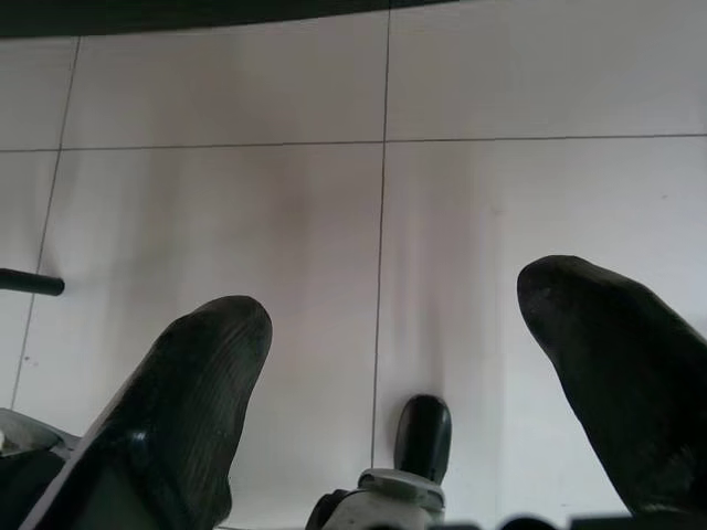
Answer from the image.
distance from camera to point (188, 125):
81.3 cm
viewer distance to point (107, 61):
85.0 cm
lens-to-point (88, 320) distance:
73.9 cm
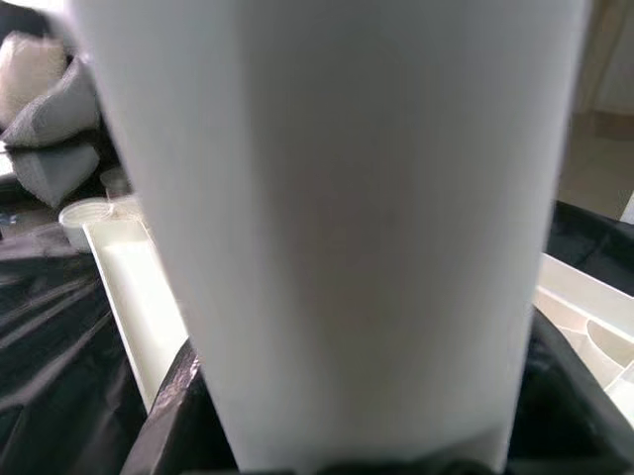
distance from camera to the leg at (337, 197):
4.6 cm
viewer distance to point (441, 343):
5.4 cm
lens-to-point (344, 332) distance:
5.3 cm
